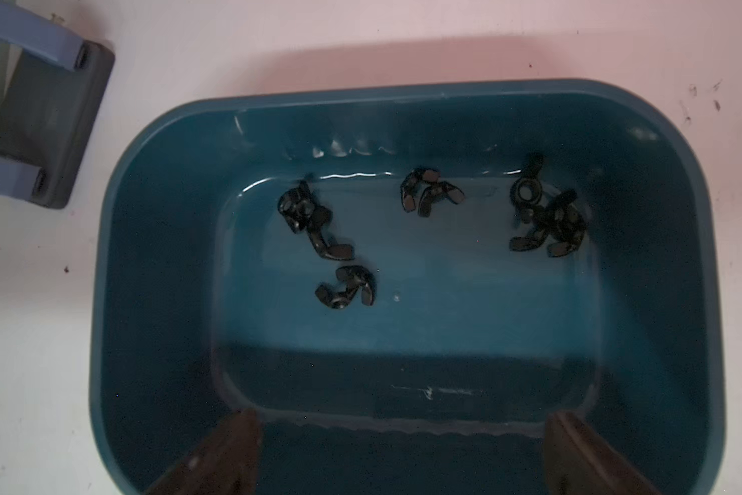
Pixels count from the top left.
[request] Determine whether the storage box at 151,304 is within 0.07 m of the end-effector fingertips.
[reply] no
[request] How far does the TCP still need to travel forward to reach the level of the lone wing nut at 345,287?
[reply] 4 in
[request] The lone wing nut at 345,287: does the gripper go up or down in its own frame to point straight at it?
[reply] down
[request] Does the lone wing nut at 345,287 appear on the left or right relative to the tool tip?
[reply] left
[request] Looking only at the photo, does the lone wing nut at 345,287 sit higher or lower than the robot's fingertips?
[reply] higher
